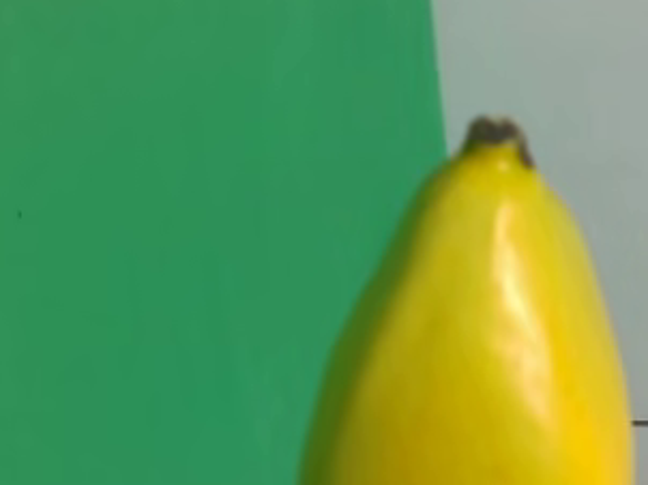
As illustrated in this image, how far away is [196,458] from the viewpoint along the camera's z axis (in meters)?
0.46

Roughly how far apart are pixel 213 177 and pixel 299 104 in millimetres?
84

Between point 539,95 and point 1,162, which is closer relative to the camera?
point 1,162

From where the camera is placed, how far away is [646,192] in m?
0.68

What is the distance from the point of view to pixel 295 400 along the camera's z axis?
21.08 inches

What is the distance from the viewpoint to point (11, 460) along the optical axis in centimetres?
37.2

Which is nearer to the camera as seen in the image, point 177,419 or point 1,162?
point 1,162

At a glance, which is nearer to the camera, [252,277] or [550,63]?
[252,277]

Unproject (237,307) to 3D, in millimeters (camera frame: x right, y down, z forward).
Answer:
(-33, 25, 496)

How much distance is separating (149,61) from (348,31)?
0.18m

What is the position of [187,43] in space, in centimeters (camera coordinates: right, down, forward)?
(-4.9, -7.2, 48.0)

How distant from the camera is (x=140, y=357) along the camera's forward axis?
433mm

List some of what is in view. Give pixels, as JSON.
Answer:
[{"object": "banana", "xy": [470, 438]}]

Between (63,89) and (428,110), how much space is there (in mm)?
320

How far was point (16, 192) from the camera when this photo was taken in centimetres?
38.4

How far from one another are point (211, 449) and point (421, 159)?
0.872 feet

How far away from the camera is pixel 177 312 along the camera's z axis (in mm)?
456

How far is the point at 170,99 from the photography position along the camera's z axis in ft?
1.53
